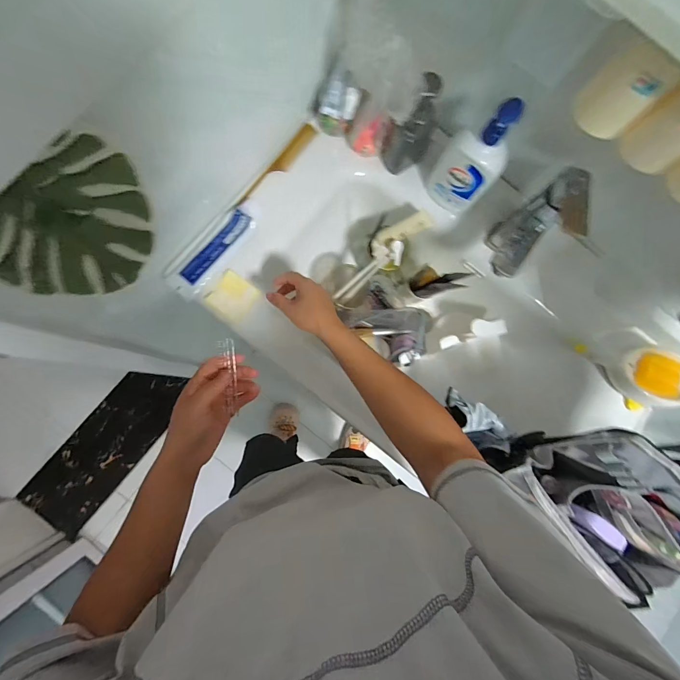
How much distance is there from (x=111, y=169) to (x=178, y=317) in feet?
1.736

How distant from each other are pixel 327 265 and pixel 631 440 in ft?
1.812

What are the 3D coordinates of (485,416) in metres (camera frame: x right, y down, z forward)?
(0.241, 0.128, 0.553)

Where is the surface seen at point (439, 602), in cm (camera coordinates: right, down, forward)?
(5.7, 15.1, 18.8)

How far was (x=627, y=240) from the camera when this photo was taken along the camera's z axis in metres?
0.498

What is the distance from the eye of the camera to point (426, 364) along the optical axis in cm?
69.5

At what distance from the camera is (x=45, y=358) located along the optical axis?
121.6 cm

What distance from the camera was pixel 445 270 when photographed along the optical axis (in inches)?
27.20

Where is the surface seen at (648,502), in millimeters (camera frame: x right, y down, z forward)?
(393, 207, 425)

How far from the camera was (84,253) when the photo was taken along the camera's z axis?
1.137ft

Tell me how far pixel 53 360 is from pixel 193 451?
4.219 ft

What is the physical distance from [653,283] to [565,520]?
39.5 centimetres

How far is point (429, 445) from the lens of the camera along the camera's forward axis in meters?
0.355

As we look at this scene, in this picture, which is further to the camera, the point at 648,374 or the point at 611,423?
the point at 611,423

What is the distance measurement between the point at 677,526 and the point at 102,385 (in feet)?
5.606

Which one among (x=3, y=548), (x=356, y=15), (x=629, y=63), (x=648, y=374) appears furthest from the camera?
(x=3, y=548)

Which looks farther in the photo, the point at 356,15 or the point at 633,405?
the point at 633,405

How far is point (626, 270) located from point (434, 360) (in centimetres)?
33.5

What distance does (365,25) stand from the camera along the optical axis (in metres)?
0.448

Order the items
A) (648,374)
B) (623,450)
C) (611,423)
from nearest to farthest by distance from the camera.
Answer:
(623,450)
(648,374)
(611,423)

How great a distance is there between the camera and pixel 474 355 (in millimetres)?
643

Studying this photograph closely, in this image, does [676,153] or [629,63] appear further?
[676,153]

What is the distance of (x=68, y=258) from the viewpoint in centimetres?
33.6
